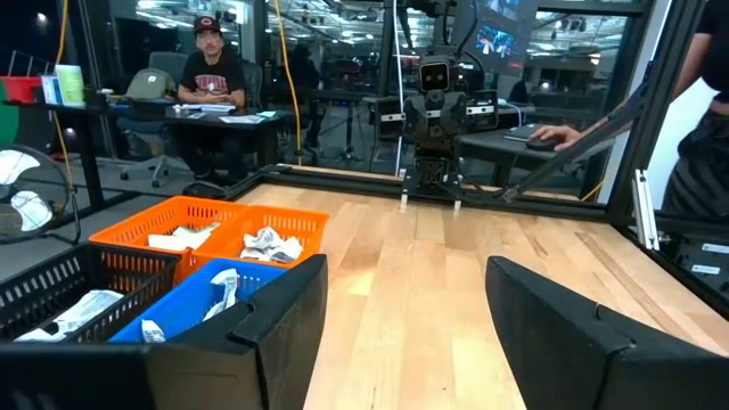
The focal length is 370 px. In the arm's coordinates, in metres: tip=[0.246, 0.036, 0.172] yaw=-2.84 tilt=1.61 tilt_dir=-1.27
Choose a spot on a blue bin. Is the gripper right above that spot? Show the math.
Blue bin: at (178, 312)
Spot straight below the gripper: below the image
Offset right in the image ~ -0.162 m
Offset up in the image ~ 0.177 m
Image right, in the arm's axes = (cos(yaw), sin(yaw)) = (cos(-2.84), sin(-2.84)) = (-0.955, -0.297)
Image up, in the arm's axes = (-sin(yaw), cos(yaw)) = (0.297, -0.955)
Move = offset right * image right + offset up * image up = -0.162 * (-0.955, -0.297) + 0.177 * (0.297, -0.955) = (0.207, -0.121) m
New position = tip + move = (0.246, 0.036) + (0.207, -0.121) = (0.453, -0.085) m
Length of the move = sqrt(0.207**2 + (-0.121)**2) = 0.240 m
Lined up (within 0.02 m)? 0.240 >= 0.02, so no
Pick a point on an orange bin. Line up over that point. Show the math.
Orange bin: at (302, 223)
Spot straight below the gripper: below the image
Offset right in the image ~ -0.087 m
Offset up in the image ~ 0.366 m
Image right, in the arm's axes = (cos(yaw), sin(yaw)) = (cos(-2.84), sin(-2.84)) = (-0.955, -0.297)
Image up, in the arm's axes = (-sin(yaw), cos(yaw)) = (0.297, -0.955)
Move = offset right * image right + offset up * image up = -0.087 * (-0.955, -0.297) + 0.366 * (0.297, -0.955) = (0.192, -0.324) m
New position = tip + move = (0.246, 0.036) + (0.192, -0.324) = (0.438, -0.288) m
Length of the move = sqrt(0.192**2 + (-0.324)**2) = 0.377 m
Lined up before moving (within 0.02 m)? 0.377 >= 0.02, so no
